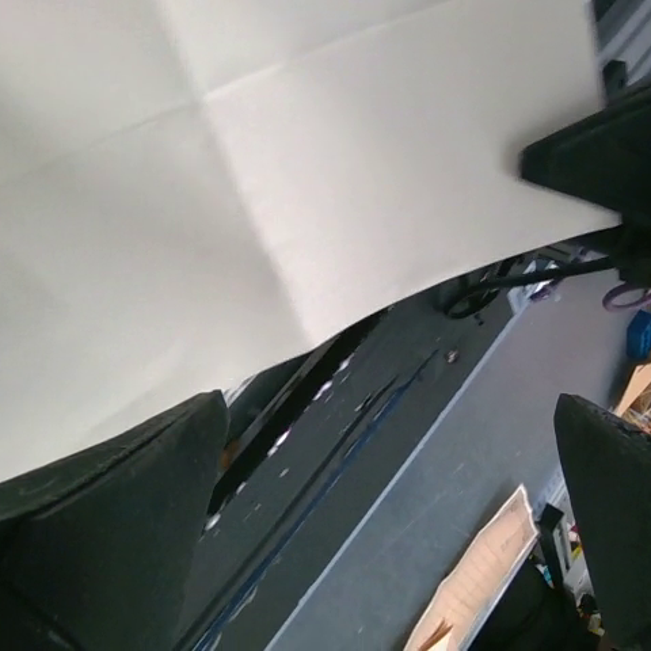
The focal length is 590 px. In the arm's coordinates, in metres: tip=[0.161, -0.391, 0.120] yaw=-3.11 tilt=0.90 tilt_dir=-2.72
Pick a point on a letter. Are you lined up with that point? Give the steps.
Letter: at (156, 204)
Going straight down, the gripper lands at: (161, 277)
Gap right in the image ≈ 0.005 m
Gap up in the image ≈ 0.027 m
Image right, in the arm's axes = (cos(yaw), sin(yaw)) = (cos(-3.11), sin(-3.11)) = (-1.000, -0.032)
Image up, in the arm's axes = (-sin(yaw), cos(yaw)) = (0.032, -1.000)
Move = gap right × image right + gap up × image up = 0.005 × (-1.000, -0.032) + 0.027 × (0.032, -1.000) = (-0.004, -0.027) m
Target = tip + move = (0.161, -0.391) + (-0.004, -0.027) = (0.157, -0.418) m
Distance to move = √((-0.004)² + (-0.027)²) = 0.027 m
Lined up (within 0.02 m)? 0.027 ≥ 0.02, so no
